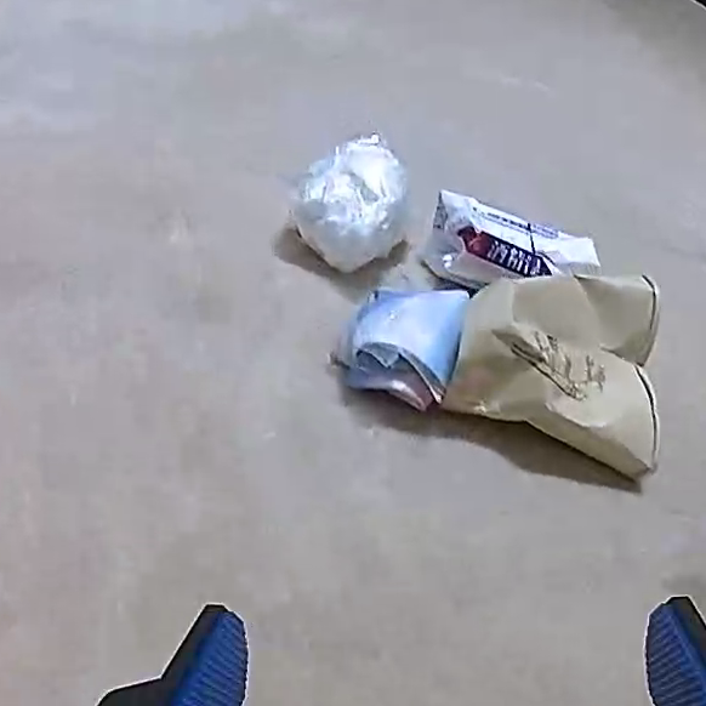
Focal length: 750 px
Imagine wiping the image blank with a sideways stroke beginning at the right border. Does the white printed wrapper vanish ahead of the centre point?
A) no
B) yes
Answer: B
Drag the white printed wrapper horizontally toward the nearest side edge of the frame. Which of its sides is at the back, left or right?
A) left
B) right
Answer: A
